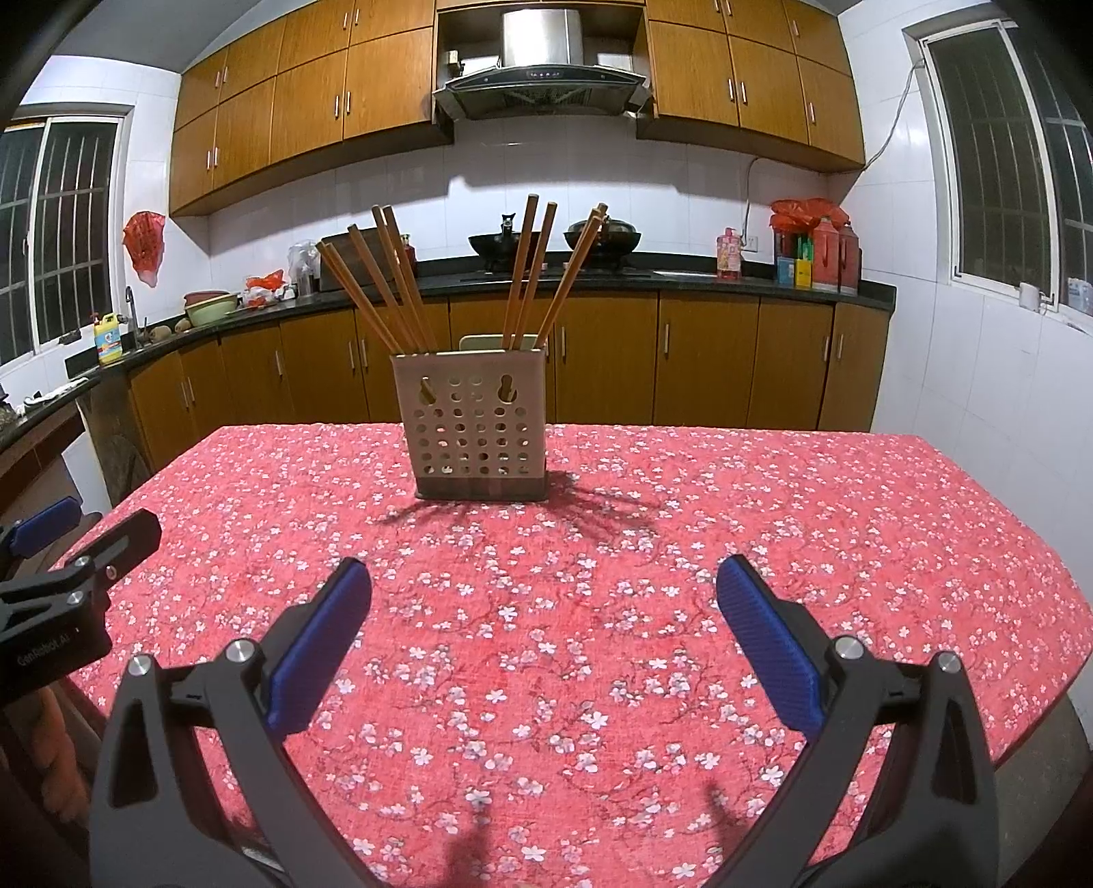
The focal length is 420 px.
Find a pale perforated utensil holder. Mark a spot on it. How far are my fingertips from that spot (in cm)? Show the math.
Where the fingertips would meet: pixel (548, 561), depth ≈ 12.9 cm
Pale perforated utensil holder: pixel (472, 411), depth ≈ 35.8 cm
Forward = object depth - fingertip depth = 35.8 - 12.9 = 22.9 cm
Right of the fingertips ≈ -6.4 cm
Down from the fingertips ≈ -6.6 cm
Straight-line distance = √(forward² + right² + down²) = √(22.9² + (-6.4)² + (-6.6)²) = 24.7 cm
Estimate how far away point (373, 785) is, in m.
0.15
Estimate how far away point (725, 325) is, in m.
1.46
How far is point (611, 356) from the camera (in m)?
1.52
